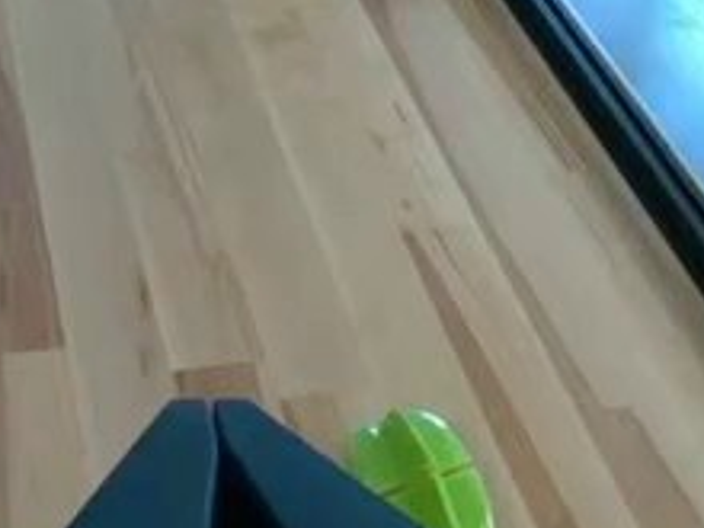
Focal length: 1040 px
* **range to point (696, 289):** 57.4 cm
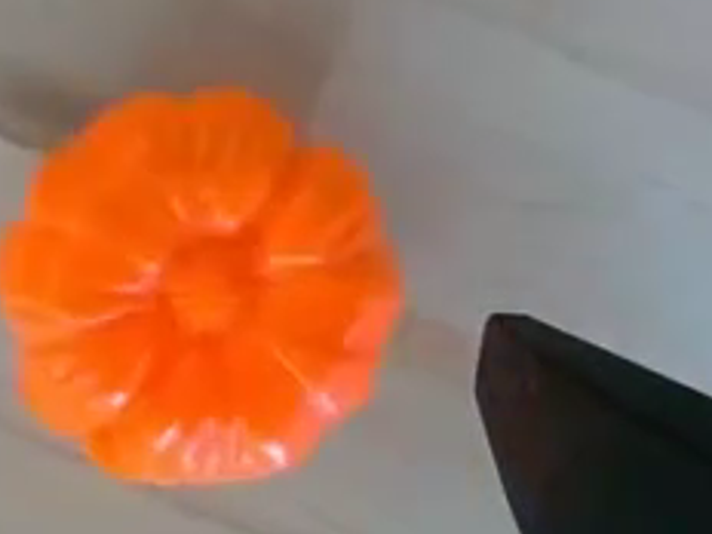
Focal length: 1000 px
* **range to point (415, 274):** 15.6 cm
